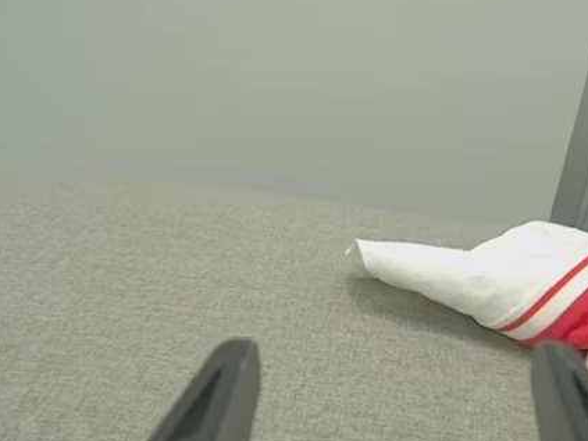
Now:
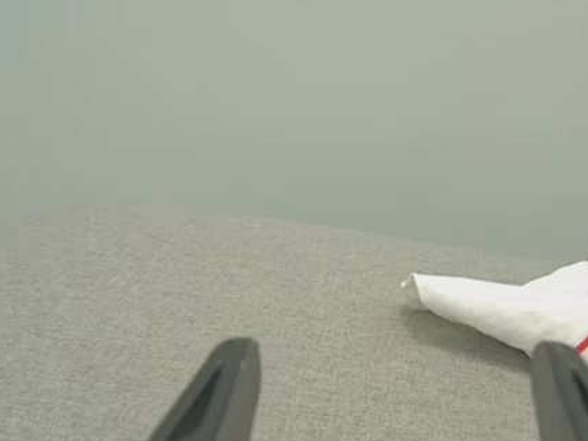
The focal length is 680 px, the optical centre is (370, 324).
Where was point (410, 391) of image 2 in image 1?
[352, 362]
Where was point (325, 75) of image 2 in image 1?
[274, 37]
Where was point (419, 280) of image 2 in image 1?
[363, 246]
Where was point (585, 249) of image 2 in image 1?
[546, 206]
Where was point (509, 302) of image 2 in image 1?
[457, 267]
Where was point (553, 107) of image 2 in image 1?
[510, 68]
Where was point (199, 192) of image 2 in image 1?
[147, 162]
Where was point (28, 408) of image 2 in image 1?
out of view
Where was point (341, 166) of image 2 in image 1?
[294, 132]
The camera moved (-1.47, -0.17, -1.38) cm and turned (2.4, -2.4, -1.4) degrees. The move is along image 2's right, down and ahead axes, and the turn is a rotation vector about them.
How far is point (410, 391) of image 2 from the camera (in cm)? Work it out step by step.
In image 1: (352, 362)
Lens distortion: small
Without the rotation = (352, 362) rotated by (-2.4, 2.4, 1.4) degrees = (379, 391)
Disparity in x = 379 - 410 = -31 px
Pixels from centre = 379 - 370 = 9 px
Depth = (focal length × move right - pixels from centre × move ahead) / disparity = (680 × (-1.47) - 9 × (-1.38)) / (-31) = (-999.6 - (-12.42)) / (-31) = -987.18 / (-31) = 31.8 cm
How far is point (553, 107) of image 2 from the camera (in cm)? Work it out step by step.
In image 1: (510, 68)
Lens distortion: small
Without the rotation = (510, 68) rotated by (-2.4, 2.4, 1.4) degrees = (544, 102)
Disparity in x = 544 - 553 = -9 px, too small to triangulate
Estimated depth ≈ 70.9 cm
